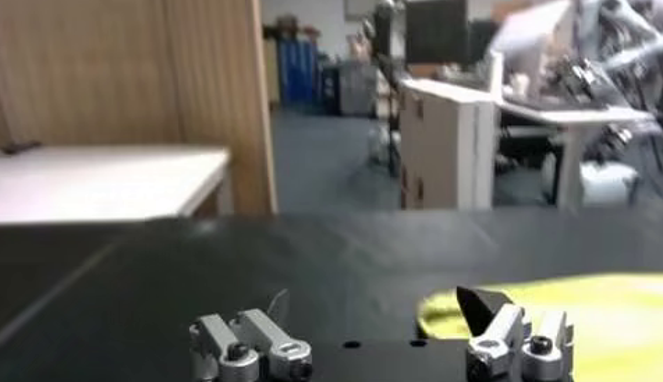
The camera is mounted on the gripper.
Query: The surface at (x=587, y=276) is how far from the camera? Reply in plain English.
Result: Relative to the camera, the surface at (x=587, y=276) sits at a depth of 50.4 centimetres.
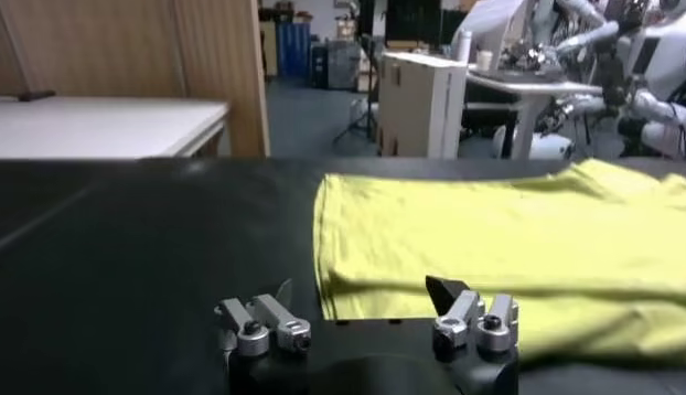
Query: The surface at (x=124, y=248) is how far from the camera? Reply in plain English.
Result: Relative to the camera, the surface at (x=124, y=248) sits at a depth of 35.8 centimetres.
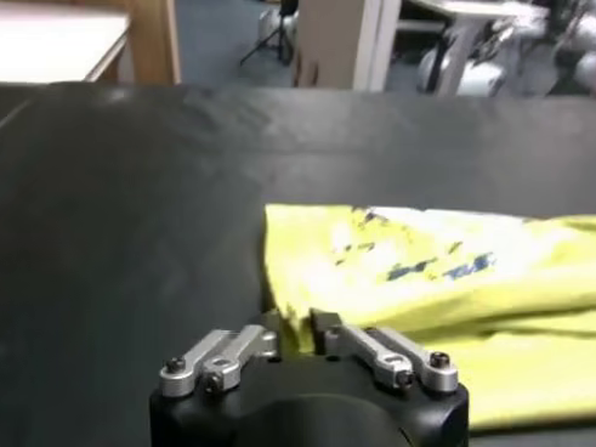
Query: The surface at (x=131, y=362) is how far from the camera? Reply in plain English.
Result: Relative to the camera, the surface at (x=131, y=362) sits at a depth of 23.6 centimetres.
